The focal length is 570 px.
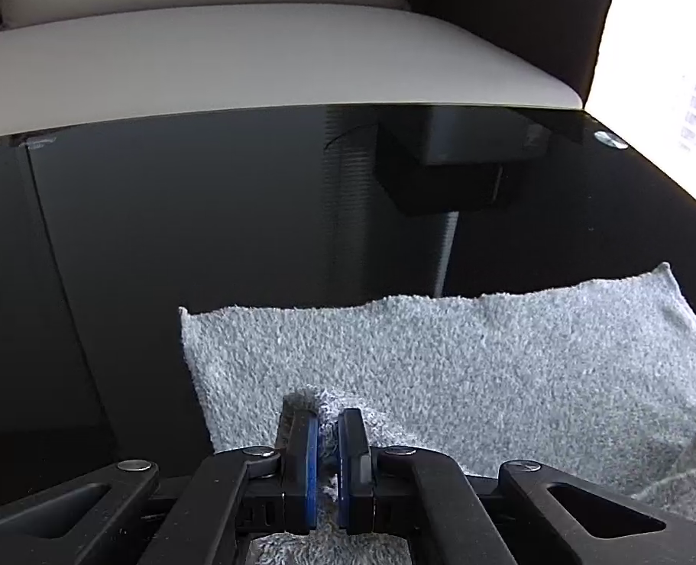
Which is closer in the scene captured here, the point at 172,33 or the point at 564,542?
the point at 564,542

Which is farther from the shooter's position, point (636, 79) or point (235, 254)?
point (636, 79)

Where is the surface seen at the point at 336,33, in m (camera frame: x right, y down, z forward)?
(-0.018, -0.416, 0.897)

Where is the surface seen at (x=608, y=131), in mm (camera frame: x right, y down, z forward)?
(292, -169, 580)

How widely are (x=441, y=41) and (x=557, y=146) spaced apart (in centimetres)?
51.1

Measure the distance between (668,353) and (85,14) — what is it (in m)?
1.185

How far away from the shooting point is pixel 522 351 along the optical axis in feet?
0.954

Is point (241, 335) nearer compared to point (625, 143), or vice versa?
point (241, 335)

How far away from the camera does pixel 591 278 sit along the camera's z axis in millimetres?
359

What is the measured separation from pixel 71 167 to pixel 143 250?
147 millimetres

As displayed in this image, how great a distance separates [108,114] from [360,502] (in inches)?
23.52

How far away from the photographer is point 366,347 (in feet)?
0.944

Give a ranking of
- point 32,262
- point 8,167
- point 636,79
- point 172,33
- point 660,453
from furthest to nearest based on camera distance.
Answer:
point 636,79 → point 172,33 → point 8,167 → point 32,262 → point 660,453

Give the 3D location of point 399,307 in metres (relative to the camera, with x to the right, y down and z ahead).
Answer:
(0.028, 0.013, 0.310)

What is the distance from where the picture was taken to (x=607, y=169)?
0.497 metres

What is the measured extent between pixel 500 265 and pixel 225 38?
2.187 feet

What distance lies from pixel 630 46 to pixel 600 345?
1488 millimetres

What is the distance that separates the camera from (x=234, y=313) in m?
0.300

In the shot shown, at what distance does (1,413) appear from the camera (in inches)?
9.39

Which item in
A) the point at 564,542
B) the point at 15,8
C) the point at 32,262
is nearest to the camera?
the point at 564,542

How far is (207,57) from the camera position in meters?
0.752

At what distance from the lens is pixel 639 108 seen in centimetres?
145.5

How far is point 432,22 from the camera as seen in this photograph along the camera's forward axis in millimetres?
1058
